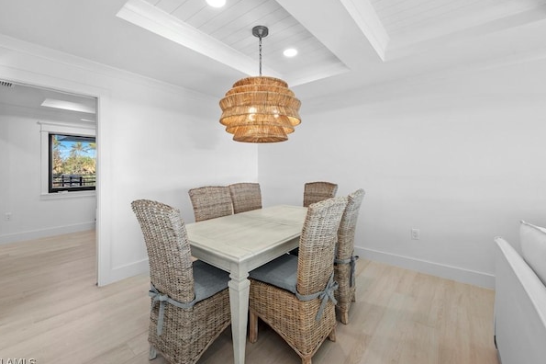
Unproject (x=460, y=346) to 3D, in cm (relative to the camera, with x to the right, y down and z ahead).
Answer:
(131, 115, 181)

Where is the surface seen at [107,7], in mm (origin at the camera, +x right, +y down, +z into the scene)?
(-1128, -1187, 1658)

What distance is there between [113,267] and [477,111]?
4.27m

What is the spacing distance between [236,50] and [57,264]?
351 cm

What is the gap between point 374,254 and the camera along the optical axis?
131 inches

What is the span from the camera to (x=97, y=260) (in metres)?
2.63

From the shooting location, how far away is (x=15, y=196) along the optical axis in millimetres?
4066

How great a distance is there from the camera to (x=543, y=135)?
241 cm

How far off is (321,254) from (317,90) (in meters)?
2.58

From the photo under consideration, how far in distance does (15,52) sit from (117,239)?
195 centimetres

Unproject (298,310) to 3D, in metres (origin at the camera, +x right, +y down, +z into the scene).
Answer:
(0.15, 0.78, 1.54)

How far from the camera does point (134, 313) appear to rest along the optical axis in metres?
2.16

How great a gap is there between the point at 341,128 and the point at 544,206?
2183 millimetres

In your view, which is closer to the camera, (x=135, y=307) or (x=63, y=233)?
(x=135, y=307)

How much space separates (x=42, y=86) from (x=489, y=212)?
4540 millimetres

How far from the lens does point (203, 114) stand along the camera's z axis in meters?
3.63

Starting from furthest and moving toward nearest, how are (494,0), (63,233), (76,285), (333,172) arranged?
(63,233)
(333,172)
(76,285)
(494,0)

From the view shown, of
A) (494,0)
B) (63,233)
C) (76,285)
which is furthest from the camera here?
(63,233)

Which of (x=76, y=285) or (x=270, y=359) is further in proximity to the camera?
(x=76, y=285)

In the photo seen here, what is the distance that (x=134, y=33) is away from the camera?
77.7 inches

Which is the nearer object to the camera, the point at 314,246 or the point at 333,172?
the point at 314,246

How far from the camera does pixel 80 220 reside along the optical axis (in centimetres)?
485

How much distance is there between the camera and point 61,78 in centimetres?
232
